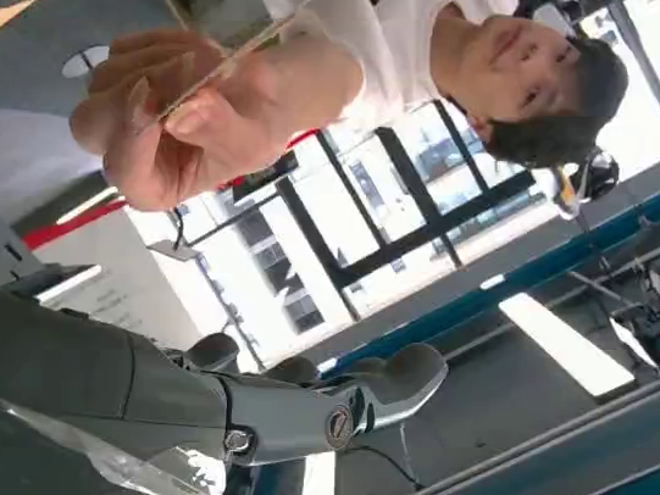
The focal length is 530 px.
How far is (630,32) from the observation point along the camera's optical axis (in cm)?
503.5

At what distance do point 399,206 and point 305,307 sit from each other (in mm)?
1431

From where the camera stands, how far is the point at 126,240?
4.869 metres

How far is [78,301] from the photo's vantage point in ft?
15.768

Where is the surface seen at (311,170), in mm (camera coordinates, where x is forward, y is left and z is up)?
(5488, 201, 809)

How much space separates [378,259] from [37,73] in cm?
370.3

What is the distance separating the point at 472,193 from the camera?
5279 millimetres

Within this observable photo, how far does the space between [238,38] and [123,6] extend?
0.644m

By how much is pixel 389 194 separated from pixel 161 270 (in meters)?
2.377

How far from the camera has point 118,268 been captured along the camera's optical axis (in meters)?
4.871

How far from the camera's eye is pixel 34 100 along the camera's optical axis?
8.873 feet

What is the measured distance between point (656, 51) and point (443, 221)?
2.445 metres

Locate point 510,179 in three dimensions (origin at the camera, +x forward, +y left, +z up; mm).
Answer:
(5241, -1731, 659)

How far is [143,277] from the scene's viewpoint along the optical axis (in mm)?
4927

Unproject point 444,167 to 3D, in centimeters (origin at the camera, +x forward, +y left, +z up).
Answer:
(529.5, -111.5, 79.2)

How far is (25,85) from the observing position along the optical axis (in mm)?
2493

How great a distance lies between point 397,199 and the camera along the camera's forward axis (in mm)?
5397

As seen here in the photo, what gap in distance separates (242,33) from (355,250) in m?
3.037
